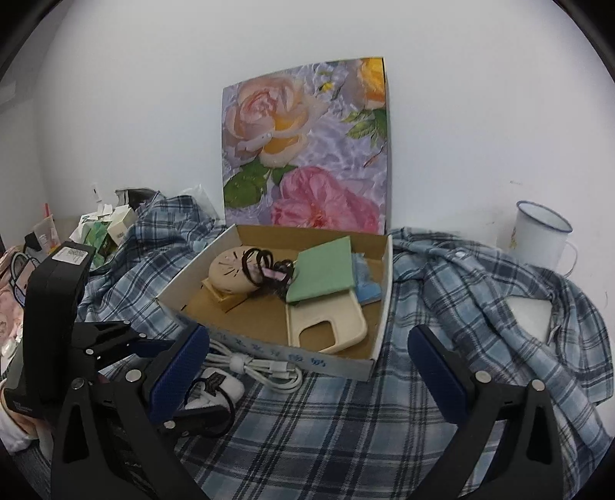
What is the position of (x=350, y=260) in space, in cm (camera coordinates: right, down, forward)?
(4.6, 0.3, 24.0)

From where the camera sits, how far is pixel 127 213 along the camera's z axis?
16.17 inches

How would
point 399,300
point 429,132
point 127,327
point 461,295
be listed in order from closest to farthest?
point 127,327 < point 461,295 < point 399,300 < point 429,132

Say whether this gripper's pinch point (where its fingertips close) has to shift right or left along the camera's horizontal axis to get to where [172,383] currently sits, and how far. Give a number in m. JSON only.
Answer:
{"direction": "left", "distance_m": 0.051}

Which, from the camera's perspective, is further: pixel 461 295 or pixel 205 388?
pixel 461 295

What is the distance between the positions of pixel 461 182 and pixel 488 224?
0.097 meters

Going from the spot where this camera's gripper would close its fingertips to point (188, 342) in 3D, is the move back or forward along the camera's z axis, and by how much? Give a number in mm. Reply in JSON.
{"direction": "back", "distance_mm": 41}

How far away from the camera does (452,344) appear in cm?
18.8

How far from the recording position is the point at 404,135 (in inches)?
12.57

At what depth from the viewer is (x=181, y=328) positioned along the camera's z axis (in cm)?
24.7

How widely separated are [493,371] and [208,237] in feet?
1.426

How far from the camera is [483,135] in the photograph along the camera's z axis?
0.866ft

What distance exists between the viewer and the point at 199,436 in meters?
0.138

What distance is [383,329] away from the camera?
174mm

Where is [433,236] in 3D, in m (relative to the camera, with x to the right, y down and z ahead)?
(0.183, -0.029, 0.306)

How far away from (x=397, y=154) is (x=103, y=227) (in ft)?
2.028

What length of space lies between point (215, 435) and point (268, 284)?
165mm

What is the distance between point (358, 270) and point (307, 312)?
0.073m

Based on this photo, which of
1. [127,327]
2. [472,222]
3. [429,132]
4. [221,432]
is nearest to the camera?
[221,432]

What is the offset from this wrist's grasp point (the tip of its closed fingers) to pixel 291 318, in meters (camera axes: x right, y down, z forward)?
(-0.016, 0.027, 0.111)

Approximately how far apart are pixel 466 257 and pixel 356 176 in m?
0.185

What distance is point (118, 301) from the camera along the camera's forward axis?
0.963 ft

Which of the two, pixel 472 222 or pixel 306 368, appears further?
pixel 472 222

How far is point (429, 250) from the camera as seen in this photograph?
0.254 m

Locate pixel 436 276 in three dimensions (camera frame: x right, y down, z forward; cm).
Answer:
(14.1, 2.1, 22.9)

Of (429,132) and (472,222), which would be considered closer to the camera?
(429,132)

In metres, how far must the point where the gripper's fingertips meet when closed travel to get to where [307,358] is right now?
0.062
